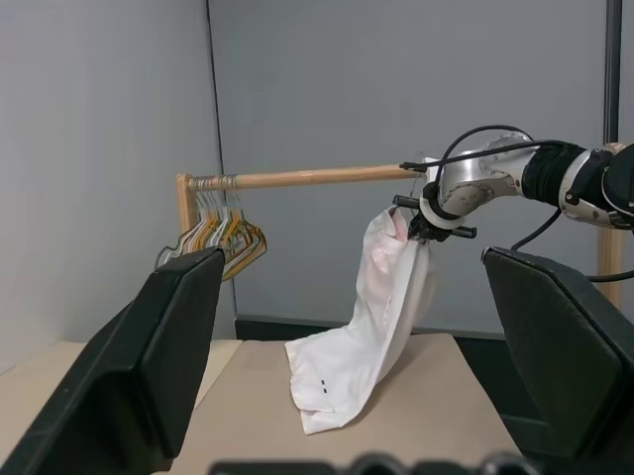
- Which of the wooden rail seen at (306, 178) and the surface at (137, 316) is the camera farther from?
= wooden rail seen at (306, 178)
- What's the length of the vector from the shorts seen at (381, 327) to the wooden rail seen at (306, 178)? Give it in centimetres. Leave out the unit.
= 29.1
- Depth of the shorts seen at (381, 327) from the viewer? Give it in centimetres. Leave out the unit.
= 61.4
